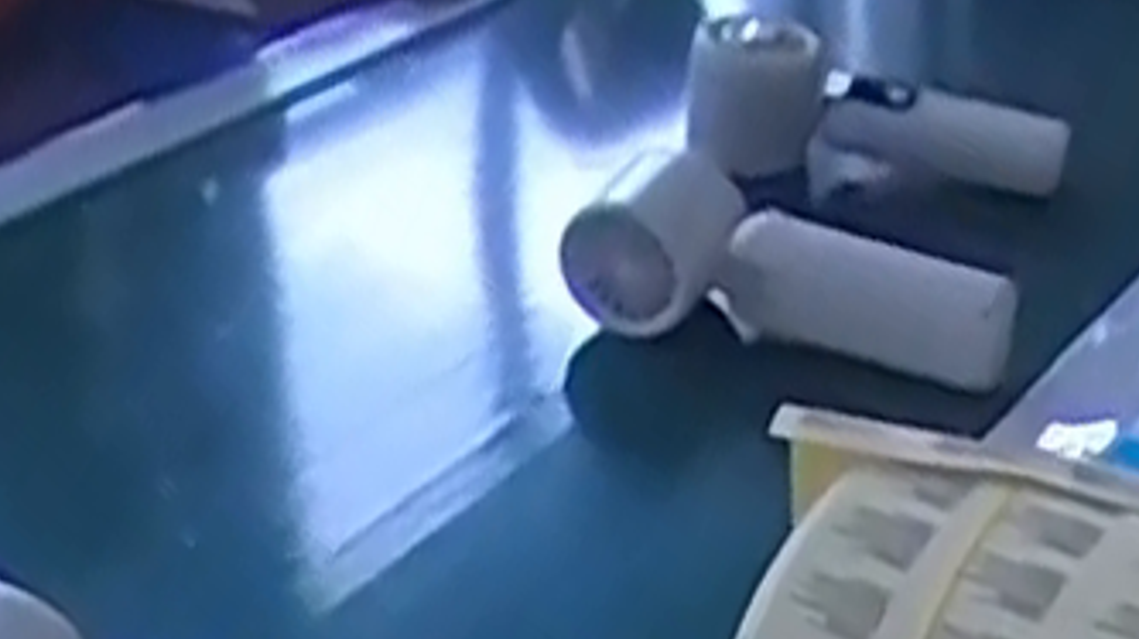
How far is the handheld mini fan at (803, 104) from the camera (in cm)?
85.7
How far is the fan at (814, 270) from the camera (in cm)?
71.7
